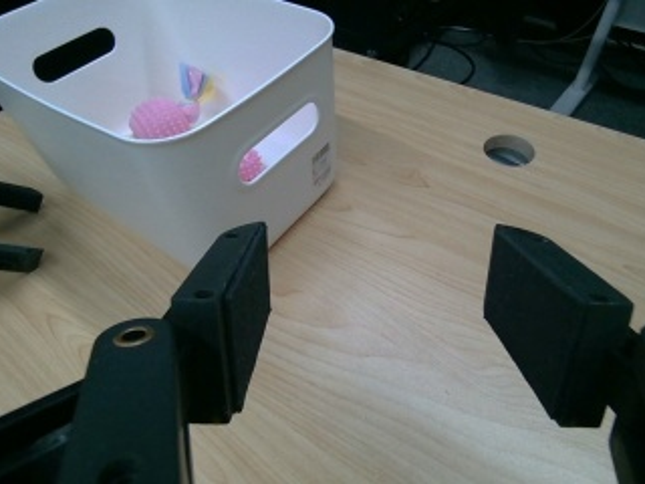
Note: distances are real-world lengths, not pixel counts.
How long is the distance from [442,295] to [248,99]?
7.78 inches

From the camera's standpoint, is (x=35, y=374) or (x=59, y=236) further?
(x=59, y=236)

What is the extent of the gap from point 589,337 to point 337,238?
0.31m

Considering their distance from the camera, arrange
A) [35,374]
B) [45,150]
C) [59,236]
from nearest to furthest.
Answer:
[35,374] < [45,150] < [59,236]

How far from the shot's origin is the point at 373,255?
14.30 inches

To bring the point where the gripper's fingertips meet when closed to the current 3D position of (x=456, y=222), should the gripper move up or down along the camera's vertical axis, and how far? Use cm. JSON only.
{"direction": "up", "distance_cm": 2.3}

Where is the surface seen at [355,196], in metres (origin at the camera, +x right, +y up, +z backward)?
(0.032, 0.042, -0.408)

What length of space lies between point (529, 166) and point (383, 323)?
0.738 ft

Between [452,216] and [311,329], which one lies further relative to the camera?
[452,216]

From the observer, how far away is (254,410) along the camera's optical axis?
0.29m

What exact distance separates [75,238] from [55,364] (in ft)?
0.41

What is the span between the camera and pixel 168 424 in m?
0.05

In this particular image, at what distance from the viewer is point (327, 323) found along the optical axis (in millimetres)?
326

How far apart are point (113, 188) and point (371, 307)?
210mm

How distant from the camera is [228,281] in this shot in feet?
0.26

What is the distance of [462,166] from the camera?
1.388 feet

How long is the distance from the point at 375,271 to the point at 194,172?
16.3 cm

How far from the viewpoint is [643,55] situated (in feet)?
5.59

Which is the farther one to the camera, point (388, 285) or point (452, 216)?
point (452, 216)

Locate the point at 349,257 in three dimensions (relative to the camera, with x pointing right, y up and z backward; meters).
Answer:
(0.023, -0.012, -0.363)

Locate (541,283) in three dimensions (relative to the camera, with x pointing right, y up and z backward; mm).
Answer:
(41, -8, -80)

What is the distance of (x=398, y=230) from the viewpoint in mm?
377

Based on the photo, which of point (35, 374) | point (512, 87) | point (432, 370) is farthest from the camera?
point (512, 87)

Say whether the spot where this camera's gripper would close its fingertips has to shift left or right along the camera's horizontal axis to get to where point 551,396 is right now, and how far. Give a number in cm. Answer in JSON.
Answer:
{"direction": "right", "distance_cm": 2.7}

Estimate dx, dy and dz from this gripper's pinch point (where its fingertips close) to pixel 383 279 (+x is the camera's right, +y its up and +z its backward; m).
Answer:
(0.035, -0.023, -0.235)

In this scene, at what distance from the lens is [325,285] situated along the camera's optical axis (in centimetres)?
34.8

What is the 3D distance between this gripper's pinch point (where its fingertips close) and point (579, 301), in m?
0.05
